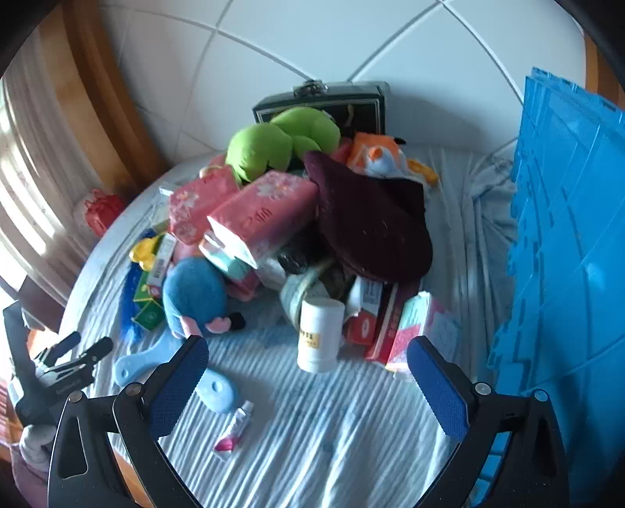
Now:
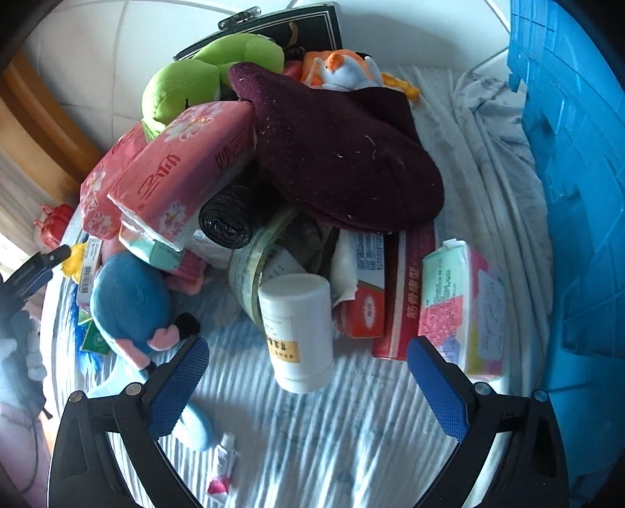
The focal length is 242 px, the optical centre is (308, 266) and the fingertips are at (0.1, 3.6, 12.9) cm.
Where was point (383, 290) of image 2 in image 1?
[376, 316]
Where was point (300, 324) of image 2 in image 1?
[325, 325]
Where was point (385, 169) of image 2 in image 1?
[391, 244]
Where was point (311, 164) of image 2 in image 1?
[348, 235]
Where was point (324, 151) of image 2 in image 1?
[357, 228]
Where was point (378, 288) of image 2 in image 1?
[373, 315]
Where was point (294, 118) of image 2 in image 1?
[343, 202]
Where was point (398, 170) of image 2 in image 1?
[399, 246]
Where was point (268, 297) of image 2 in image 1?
[309, 305]
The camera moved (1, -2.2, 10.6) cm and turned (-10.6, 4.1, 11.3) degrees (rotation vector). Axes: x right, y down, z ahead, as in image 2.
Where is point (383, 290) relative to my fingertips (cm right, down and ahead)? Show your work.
In image 1: (376, 316)
Lens distortion: too large to triangulate
Depth by eye ≈ 15.5 cm
Right of the camera ≈ 5.0 cm
Down from the camera ≈ 1.6 cm
From the fingertips = (right, down, depth) − fingertips = (5.0, 1.6, 15.5) − (0.1, 3.6, 12.9) = (4.9, -2.0, 2.6) cm
If I closed now, would that point be between the fingertips? no
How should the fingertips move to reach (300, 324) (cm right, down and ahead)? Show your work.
In image 1: (325, 325)
Lens distortion: small
Without the rotation = (325, 325) rotated by (10.6, -4.1, -11.3) degrees = (314, 277)
Parallax in y = 277 − 324 = -47 px
Pixels from centre = 277 − 266 = 11 px
Depth = (focal length × move down − pixels from centre × move ahead) ÷ parallax = (242 × (-2.2) − 11 × 10.6) ÷ (-47) = (-532.4 − 116.6) ÷ (-47) = -649 ÷ (-47) = 13.8 cm
Right of the camera = (x − centre x) × depth ÷ focal length = (300 − 308) × 13.8 ÷ 242 = -0.5 cm
Down from the camera = (y − centre y) × depth ÷ focal length = (324 − 266) × 13.8 ÷ 242 = 3.3 cm
From the fingertips = (right, down, depth) − fingertips = (-0.5, 3.3, 13.8) − (0.1, 3.6, 12.9) = (-0.6, -0.3, 0.9) cm
If I closed now, would that point be between the fingertips? maybe
